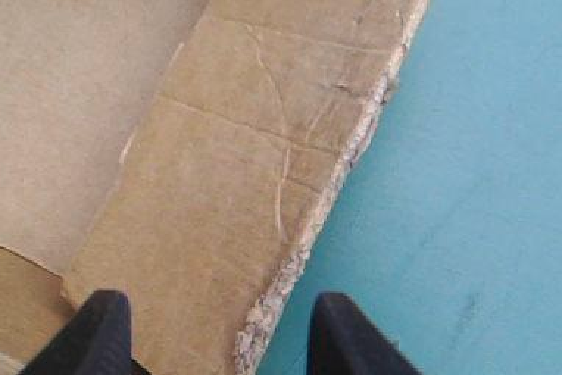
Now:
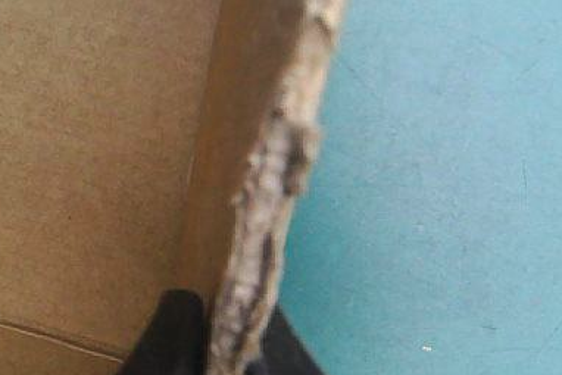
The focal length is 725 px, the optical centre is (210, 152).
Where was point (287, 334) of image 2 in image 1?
on the gripper
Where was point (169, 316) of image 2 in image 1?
on the gripper
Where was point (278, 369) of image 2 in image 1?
on the gripper
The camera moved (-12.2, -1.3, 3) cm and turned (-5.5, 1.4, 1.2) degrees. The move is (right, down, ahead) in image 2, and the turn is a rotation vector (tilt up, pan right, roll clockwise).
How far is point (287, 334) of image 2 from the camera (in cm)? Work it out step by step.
In image 1: it moves with the camera, so can't triangulate
Depth: about 10.3 cm
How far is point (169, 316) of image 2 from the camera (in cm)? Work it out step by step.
In image 1: it moves with the camera, so can't triangulate
Depth: about 10.6 cm
